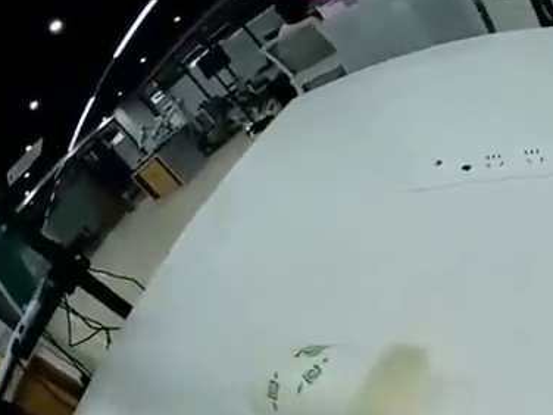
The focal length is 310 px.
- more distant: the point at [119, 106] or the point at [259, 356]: the point at [119, 106]
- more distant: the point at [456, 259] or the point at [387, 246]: the point at [387, 246]
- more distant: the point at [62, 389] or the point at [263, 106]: the point at [263, 106]
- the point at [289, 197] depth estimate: 439 mm
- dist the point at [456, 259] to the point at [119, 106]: 6041 mm
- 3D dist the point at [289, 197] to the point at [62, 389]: 1756 mm
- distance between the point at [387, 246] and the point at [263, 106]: 4492 mm
